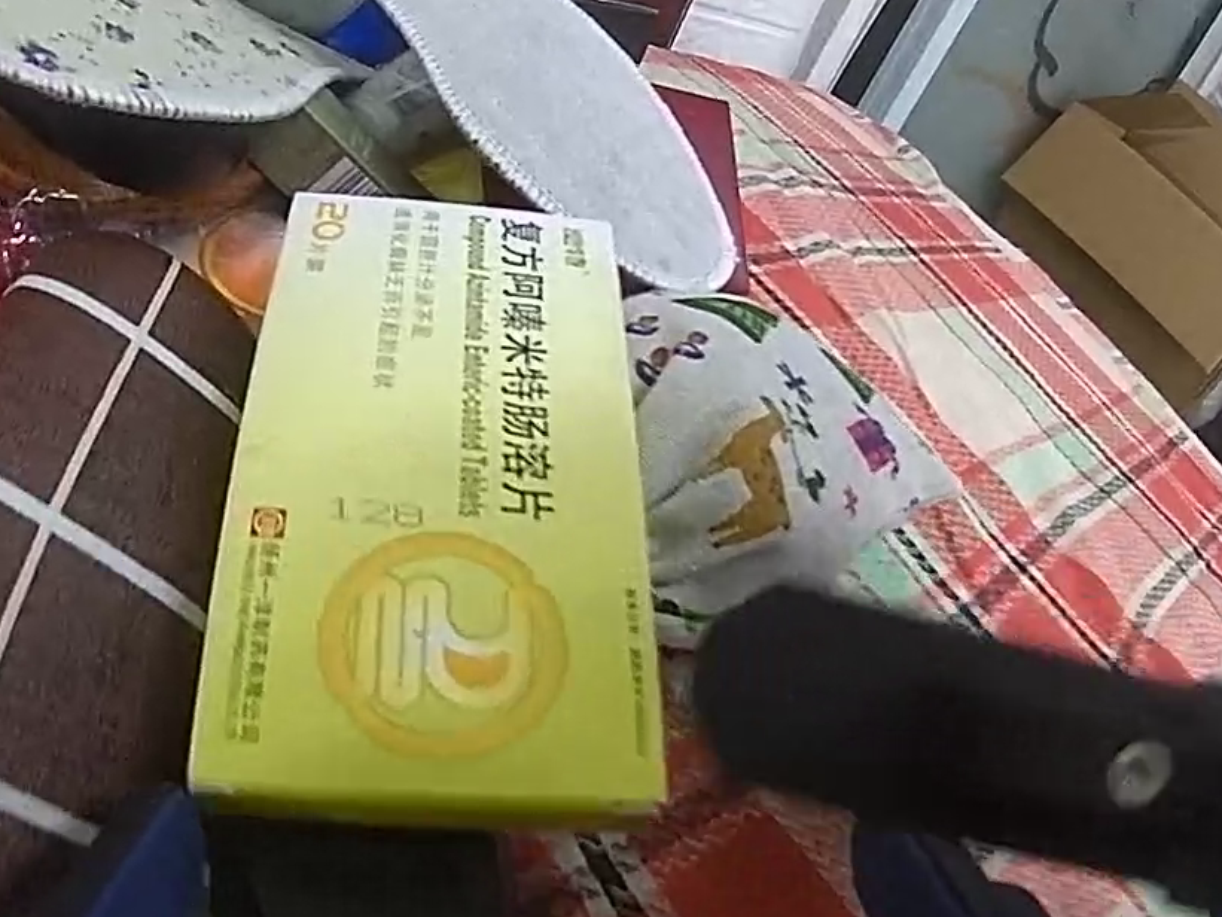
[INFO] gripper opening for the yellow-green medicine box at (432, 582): 6 cm.
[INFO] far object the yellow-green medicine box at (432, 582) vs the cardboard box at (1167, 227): The cardboard box.
